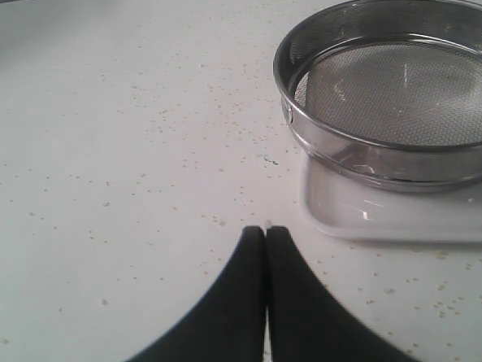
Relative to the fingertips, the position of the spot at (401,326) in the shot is lower.
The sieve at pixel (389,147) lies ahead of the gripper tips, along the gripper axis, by 12.9 cm.
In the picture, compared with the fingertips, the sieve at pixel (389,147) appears higher.
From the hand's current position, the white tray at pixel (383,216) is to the right.
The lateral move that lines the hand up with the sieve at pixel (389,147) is 7.8 cm to the right.
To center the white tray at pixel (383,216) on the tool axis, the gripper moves 8.3 cm to the right and 6.7 cm down.
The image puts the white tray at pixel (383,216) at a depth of 27.3 cm.
